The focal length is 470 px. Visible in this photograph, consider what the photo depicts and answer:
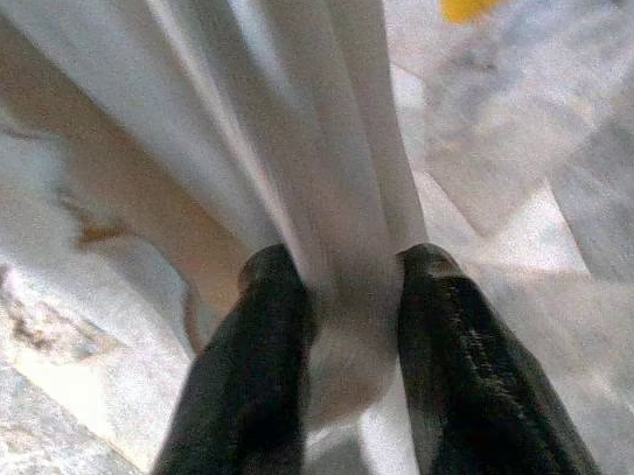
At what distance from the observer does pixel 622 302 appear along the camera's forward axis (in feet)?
2.098

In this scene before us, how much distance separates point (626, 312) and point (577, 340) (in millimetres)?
79

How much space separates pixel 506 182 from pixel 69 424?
0.812 metres

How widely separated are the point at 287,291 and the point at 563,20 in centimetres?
100.6

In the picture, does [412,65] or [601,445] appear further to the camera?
[412,65]

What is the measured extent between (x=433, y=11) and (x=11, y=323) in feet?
3.317

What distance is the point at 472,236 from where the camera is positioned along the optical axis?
0.733 metres

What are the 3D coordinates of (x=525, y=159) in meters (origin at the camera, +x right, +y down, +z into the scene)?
(0.346, -0.129, 0.766)

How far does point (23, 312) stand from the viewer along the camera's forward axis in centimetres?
87.9

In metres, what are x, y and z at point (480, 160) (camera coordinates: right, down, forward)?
(0.276, -0.130, 0.785)

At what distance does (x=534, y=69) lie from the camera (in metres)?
0.834

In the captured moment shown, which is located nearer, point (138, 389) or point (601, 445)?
point (601, 445)

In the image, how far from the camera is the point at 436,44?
90.6cm

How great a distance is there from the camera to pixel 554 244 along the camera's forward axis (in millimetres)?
696

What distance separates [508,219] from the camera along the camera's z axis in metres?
0.730

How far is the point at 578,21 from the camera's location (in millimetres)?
854

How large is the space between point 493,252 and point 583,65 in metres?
0.394

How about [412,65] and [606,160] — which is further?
[412,65]

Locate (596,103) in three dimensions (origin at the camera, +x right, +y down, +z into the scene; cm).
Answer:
(47.3, -22.7, 78.2)

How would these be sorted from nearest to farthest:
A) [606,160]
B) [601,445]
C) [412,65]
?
[601,445] → [606,160] → [412,65]

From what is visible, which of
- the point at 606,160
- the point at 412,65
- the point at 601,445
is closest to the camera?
the point at 601,445

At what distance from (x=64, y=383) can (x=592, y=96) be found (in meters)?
1.020

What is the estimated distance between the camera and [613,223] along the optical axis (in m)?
0.688
